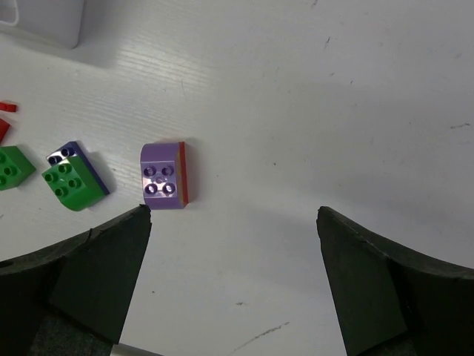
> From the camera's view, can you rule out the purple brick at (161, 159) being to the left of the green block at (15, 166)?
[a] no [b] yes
b
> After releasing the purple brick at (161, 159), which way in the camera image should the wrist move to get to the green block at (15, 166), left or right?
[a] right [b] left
b
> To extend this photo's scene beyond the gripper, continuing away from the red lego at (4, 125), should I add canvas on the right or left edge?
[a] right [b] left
a
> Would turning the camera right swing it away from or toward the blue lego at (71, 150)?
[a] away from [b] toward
a
